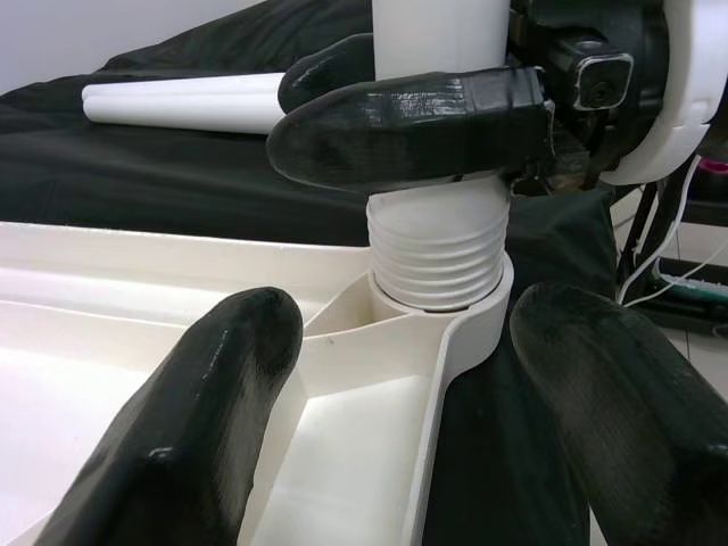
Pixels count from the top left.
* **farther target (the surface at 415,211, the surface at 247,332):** the surface at 415,211
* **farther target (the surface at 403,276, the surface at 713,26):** the surface at 403,276
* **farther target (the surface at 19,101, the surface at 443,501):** the surface at 19,101
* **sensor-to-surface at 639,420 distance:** 6.1 cm
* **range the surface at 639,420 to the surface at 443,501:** 11.2 cm
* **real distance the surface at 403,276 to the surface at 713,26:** 11.0 cm
